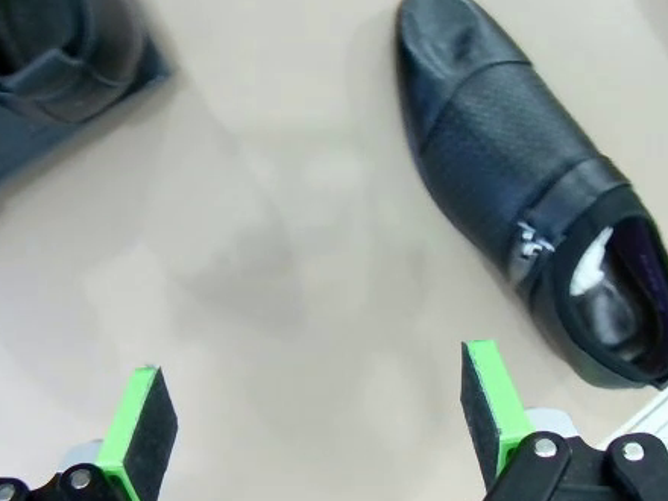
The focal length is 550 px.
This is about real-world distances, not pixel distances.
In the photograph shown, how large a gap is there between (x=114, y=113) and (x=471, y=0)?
230mm

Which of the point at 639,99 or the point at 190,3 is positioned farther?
the point at 639,99

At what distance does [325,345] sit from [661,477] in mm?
271

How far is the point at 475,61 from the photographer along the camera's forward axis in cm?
29.3

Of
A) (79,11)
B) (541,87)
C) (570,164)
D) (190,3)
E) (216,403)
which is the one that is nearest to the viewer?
(79,11)

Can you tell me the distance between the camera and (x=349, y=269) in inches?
13.37

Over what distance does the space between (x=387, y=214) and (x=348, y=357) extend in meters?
0.093

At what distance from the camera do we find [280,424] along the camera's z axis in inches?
13.64

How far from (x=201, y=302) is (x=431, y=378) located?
15.6cm

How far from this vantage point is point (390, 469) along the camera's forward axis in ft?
1.170

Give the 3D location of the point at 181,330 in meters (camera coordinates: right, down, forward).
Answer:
(-0.095, 0.051, 0.335)

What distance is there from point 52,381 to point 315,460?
0.184 meters

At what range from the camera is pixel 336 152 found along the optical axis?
33.1cm

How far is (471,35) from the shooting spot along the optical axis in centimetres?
29.6

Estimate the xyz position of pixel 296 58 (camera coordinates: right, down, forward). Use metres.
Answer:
(-0.022, -0.117, 0.323)

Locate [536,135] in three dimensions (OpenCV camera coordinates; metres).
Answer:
(0.110, -0.061, 0.280)

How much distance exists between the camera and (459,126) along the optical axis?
0.295 m

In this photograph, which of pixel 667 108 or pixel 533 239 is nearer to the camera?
pixel 533 239

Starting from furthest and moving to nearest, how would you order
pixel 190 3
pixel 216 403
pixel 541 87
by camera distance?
1. pixel 216 403
2. pixel 190 3
3. pixel 541 87

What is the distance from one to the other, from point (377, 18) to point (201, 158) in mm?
141

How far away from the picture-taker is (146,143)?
0.321 m

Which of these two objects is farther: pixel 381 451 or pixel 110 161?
pixel 381 451

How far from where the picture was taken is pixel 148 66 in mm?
282
